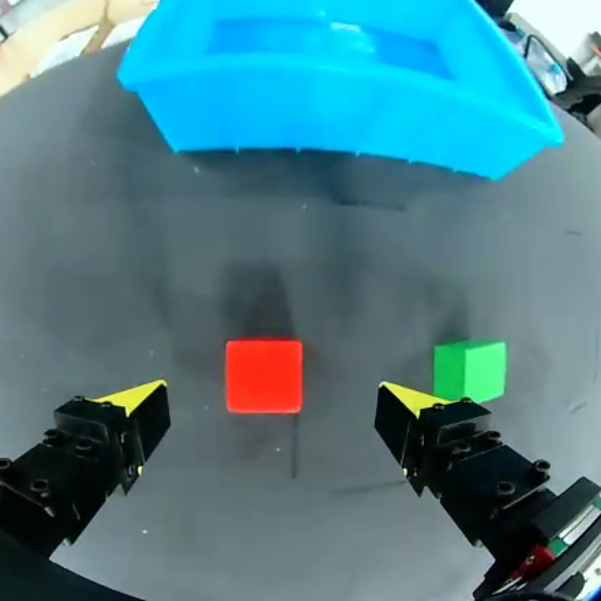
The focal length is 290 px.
Sweeping across the picture rightward, which of the green cube located at 468,371 or the red cube located at 263,376 gets touched last?
Answer:
the green cube
The green cube located at 468,371 lands on which side, left or right, if the image is flipped top-to-bottom?
Answer:
right
